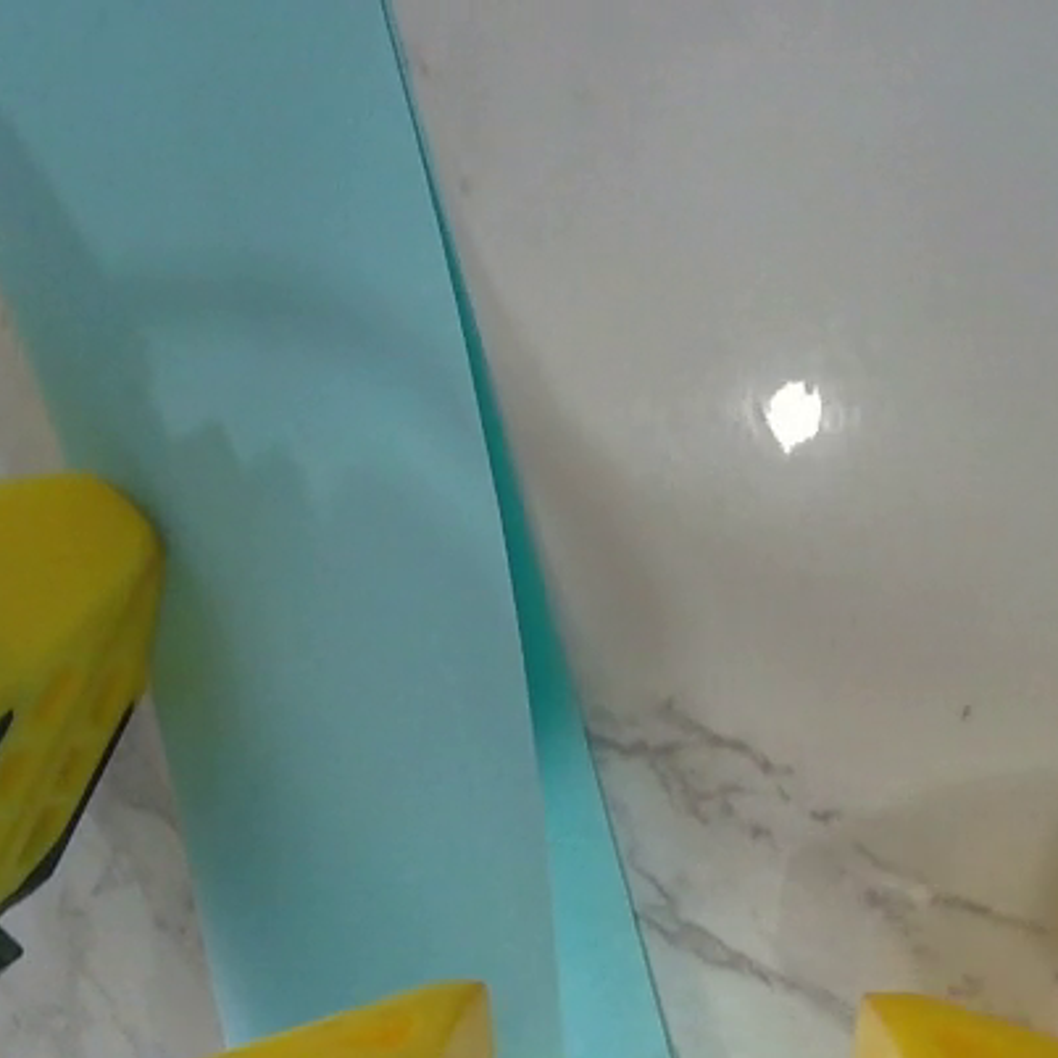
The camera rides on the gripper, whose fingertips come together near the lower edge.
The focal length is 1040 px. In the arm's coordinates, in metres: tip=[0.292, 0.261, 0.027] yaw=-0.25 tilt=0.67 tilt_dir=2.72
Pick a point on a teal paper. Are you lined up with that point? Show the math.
Teal paper: at (193, 182)
Where the gripper would land if lowered straight down: (772, 957)
Error right in the image ≈ -0.085 m
Error up in the image ≈ 0.077 m
Image right, in the arm's axes = (cos(yaw), sin(yaw)) = (cos(-0.25), sin(-0.25)) = (0.969, -0.247)
Image up, in the arm's axes = (-sin(yaw), cos(yaw)) = (0.247, 0.969)
Move = error right · image right + error up · image up = -0.085 · (0.969, -0.247) + 0.077 · (0.247, 0.969) = (-0.063, 0.096) m
Target = tip + move = (0.292, 0.261) + (-0.063, 0.096) = (0.229, 0.357) m
Length of the move = √((-0.063)² + 0.096²) = 0.115 m
Lined up (within 0.02 m)? 0.115 ≥ 0.02, so no
